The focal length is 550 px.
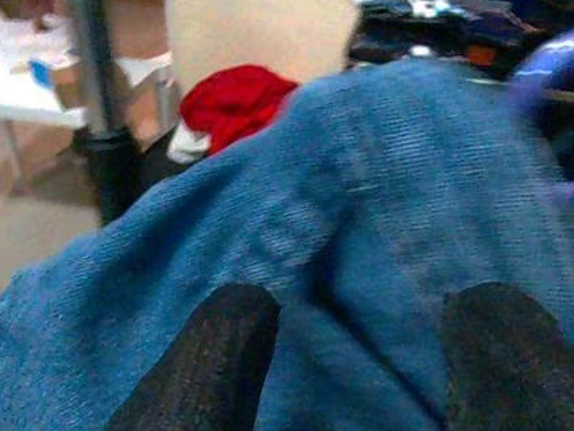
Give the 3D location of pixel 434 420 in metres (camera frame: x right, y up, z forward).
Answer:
(0.032, -0.044, 0.113)

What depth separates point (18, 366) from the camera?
12.8cm

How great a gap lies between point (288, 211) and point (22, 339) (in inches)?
2.75

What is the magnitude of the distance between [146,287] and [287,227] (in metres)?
0.04

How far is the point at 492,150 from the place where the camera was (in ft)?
0.35

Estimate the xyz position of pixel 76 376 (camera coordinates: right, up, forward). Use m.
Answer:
(-0.049, -0.037, 0.125)

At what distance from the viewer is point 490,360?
0.251ft

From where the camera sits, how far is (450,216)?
0.11 metres

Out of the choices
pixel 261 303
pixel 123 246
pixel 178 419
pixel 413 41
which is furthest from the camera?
pixel 413 41

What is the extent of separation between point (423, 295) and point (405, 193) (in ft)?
0.07

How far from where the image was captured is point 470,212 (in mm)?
106

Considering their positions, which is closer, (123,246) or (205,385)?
(205,385)

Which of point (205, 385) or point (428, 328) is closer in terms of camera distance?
point (205, 385)

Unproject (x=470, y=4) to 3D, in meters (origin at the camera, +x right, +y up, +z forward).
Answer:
(0.229, 0.262, 0.677)

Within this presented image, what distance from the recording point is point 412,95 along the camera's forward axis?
0.12 meters

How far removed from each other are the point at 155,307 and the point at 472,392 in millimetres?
76

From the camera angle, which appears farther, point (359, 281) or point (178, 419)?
point (359, 281)

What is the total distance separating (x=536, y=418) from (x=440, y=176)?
2.19 inches

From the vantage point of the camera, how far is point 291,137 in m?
0.12

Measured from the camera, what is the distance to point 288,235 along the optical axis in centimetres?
12.0

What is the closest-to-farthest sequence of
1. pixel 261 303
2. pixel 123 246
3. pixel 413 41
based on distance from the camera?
pixel 261 303
pixel 123 246
pixel 413 41

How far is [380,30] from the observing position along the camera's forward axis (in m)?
0.69

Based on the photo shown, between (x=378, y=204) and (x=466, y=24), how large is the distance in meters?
0.65
